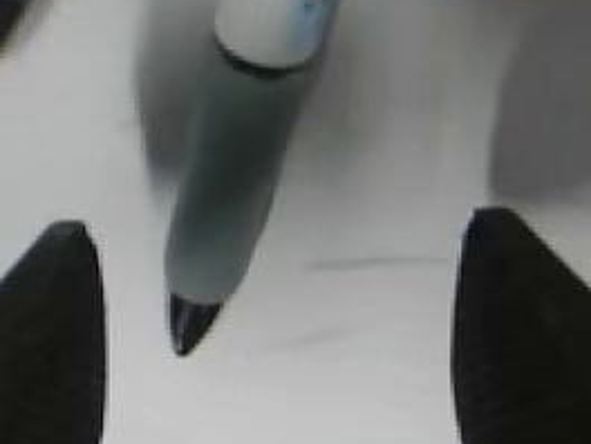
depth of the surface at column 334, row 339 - 16.0 centimetres
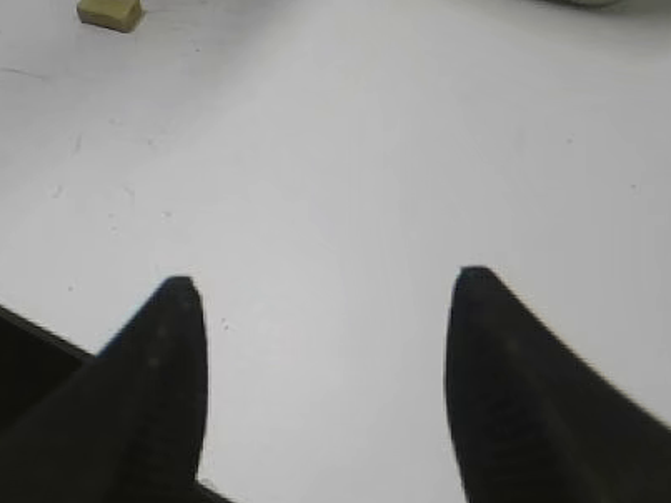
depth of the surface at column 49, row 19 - 49.3 centimetres
